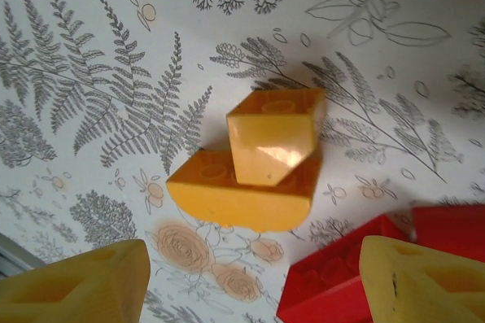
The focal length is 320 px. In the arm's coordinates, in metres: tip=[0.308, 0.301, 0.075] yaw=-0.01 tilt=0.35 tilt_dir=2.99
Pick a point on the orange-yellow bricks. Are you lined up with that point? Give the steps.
Orange-yellow bricks: at (256, 172)
Where the gripper would land: (280, 195)
Offset right in the image ≈ -0.009 m
Offset up in the image ≈ 0.008 m
Image right, in the arm's axes = (cos(yaw), sin(yaw)) = (cos(-0.01), sin(-0.01)) = (1.000, -0.010)
Image up, in the arm's axes = (-sin(yaw), cos(yaw)) = (0.010, 1.000)
Move = offset right × image right + offset up × image up = -0.009 × (1.000, -0.010) + 0.008 × (0.010, 1.000) = (-0.009, 0.008) m
Goal = tip + move = (0.308, 0.301) + (-0.009, 0.008) = (0.299, 0.309) m
Length of the move = √((-0.009)² + 0.008²) = 0.012 m
Lined up (within 0.02 m)? 0.012 < 0.02, so yes
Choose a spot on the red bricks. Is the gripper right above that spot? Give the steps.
Red bricks: at (333, 281)
Where the gripper would land: (280, 195)
Offset right in the image ≈ 0.022 m
Offset up in the image ≈ -0.044 m
Image right, in the arm's axes = (cos(yaw), sin(yaw)) = (cos(-0.01), sin(-0.01)) = (1.000, -0.010)
Image up, in the arm's axes = (-sin(yaw), cos(yaw)) = (0.010, 1.000)
Move = offset right × image right + offset up × image up = 0.022 × (1.000, -0.010) + (-0.044) × (0.010, 1.000) = (0.022, -0.044) m
Goal = tip + move = (0.308, 0.301) + (0.022, -0.044) = (0.330, 0.257) m
Length of the move = √(0.022² + (-0.044)²) = 0.049 m
Lined up (within 0.02 m)? 0.049 ≥ 0.02, so no
